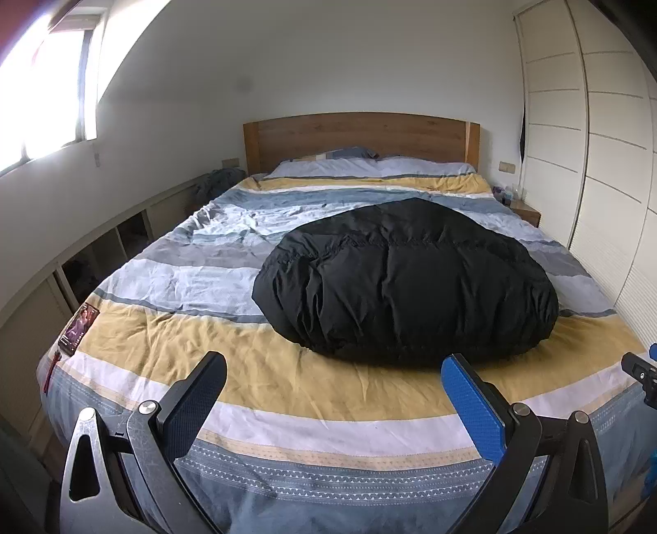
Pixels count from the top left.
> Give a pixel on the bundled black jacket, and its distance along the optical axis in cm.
column 406, row 279, 33.7 cm
